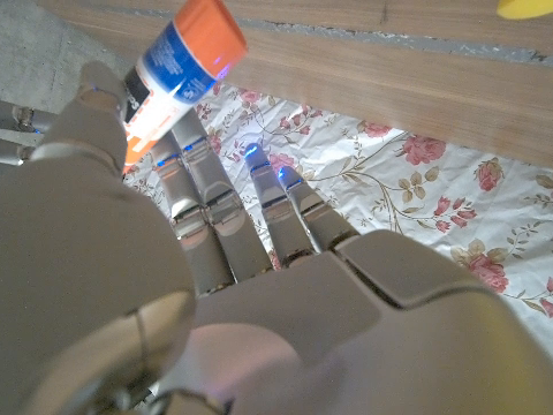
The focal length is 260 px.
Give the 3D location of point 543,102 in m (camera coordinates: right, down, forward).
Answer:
(0.243, -0.089, 0.266)

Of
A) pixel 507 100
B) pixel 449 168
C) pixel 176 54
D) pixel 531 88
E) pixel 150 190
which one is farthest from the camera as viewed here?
pixel 150 190

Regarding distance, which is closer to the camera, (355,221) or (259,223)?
(355,221)

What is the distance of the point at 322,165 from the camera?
542 millimetres

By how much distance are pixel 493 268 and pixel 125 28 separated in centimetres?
73.8

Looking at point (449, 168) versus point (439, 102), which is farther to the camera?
point (449, 168)

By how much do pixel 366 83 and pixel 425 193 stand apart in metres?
0.211

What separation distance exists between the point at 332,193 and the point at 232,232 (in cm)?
43.8

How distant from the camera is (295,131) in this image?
560 millimetres

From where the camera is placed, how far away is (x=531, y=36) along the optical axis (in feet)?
0.653

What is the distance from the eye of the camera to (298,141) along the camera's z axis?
1.827 ft

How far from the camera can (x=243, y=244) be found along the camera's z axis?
10.9 cm

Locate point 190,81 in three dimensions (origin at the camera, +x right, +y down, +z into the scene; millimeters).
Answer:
(-35, -47, 103)

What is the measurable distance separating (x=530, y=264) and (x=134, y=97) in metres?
0.526

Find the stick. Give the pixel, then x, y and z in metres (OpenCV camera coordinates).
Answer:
[181, 63], at (-0.037, -0.051, 0.098)

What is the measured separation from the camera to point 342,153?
526 millimetres

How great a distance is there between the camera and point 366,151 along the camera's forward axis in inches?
20.22

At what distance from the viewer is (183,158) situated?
0.128 m
